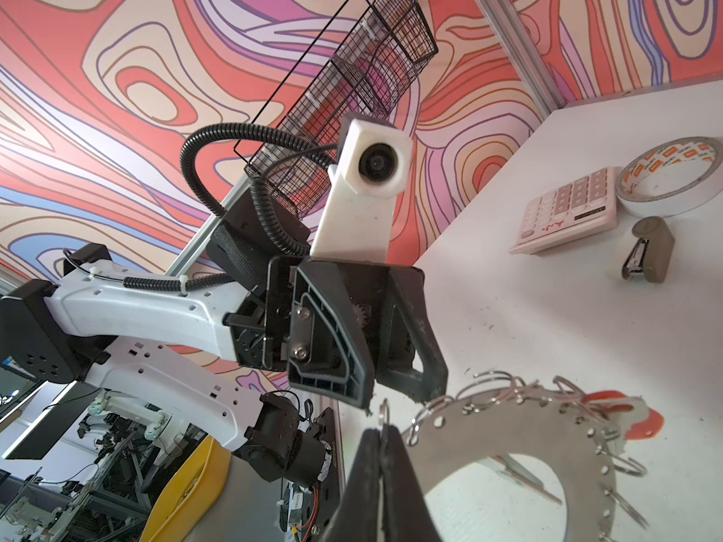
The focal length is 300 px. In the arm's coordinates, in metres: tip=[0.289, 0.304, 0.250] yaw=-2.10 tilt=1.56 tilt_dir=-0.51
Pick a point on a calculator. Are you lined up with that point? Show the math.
Calculator: at (575, 211)
Where the gripper would land if lowered vertically: (436, 488)
Error right in the picture ~ 0.171 m
Error up in the picture ~ 0.314 m
Picture right, in the arm's axes = (cos(yaw), sin(yaw)) = (cos(-2.10), sin(-2.10)) = (-0.505, -0.863)
Picture up, in the arm's axes = (-sin(yaw), cos(yaw)) = (0.863, -0.505)
Move = error right * picture right + error up * picture up = 0.171 * (-0.505, -0.863) + 0.314 * (0.863, -0.505) = (0.185, -0.306) m
Goal = tip + move = (0.289, 0.304) + (0.185, -0.306) = (0.474, -0.002) m
Distance to move = sqrt(0.185**2 + (-0.306)**2) = 0.358 m
Lined up (within 0.02 m)? 0.358 >= 0.02, so no
